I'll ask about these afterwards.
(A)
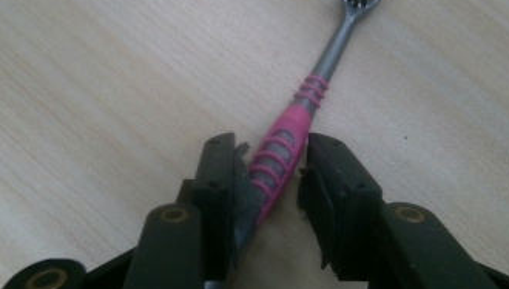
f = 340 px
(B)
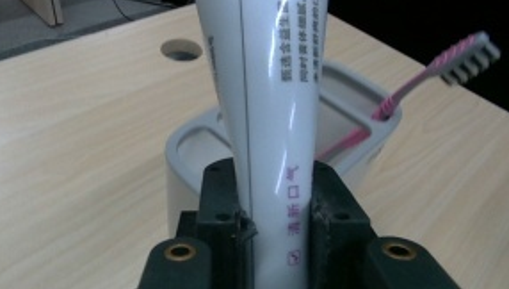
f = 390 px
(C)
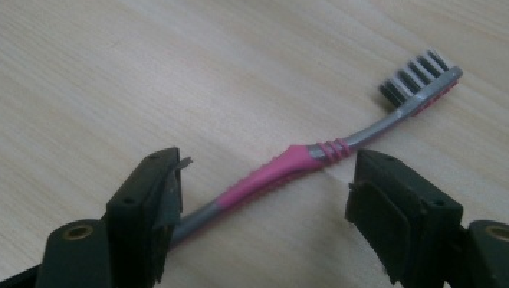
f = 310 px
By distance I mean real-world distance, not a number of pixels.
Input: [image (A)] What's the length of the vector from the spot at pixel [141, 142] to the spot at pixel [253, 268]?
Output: 6.0 cm
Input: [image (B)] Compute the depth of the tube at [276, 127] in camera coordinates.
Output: 7.5 cm
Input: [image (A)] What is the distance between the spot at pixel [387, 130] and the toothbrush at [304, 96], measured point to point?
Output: 3.2 cm
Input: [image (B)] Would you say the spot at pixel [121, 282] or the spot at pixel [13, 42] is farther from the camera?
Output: The spot at pixel [13, 42]
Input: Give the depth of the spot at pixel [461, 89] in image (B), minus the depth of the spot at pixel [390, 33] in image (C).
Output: 36.5 cm
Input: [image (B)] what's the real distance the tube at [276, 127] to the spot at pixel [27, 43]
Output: 168.9 cm
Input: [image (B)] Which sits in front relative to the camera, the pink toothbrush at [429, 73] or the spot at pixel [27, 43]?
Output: The pink toothbrush at [429, 73]
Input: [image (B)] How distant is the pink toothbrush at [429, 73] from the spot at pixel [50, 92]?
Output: 33.6 cm
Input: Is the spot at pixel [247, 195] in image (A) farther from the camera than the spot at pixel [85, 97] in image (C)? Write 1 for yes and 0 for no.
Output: 0
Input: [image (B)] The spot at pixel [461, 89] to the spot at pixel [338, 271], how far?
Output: 50.7 cm
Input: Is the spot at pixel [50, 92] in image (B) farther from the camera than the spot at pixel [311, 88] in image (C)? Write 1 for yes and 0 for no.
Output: 1
